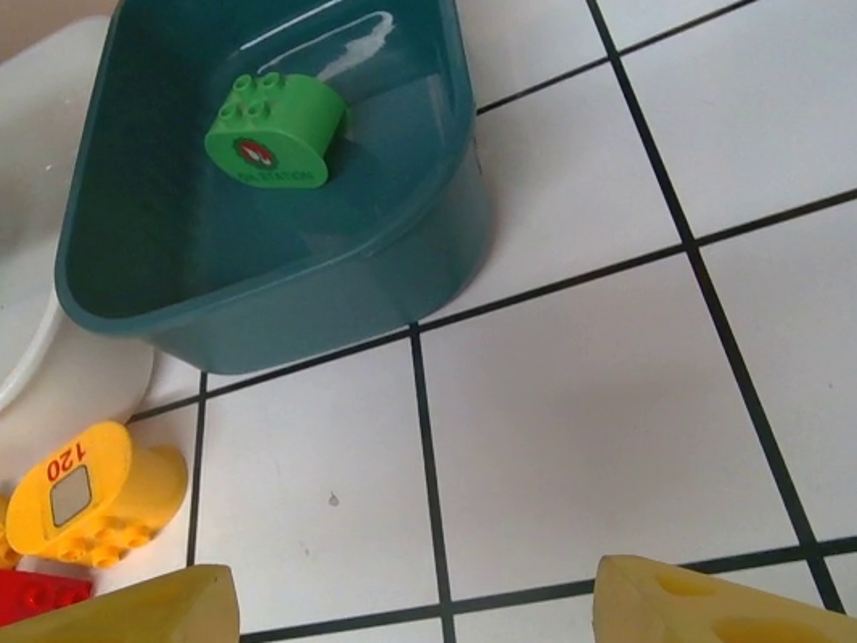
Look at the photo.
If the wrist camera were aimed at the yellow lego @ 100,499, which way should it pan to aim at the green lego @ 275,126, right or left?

Right

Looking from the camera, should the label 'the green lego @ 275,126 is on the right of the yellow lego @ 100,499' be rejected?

No

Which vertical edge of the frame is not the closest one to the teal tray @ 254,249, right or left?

Right

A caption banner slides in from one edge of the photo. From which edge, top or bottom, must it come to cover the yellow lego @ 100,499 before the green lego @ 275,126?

Bottom

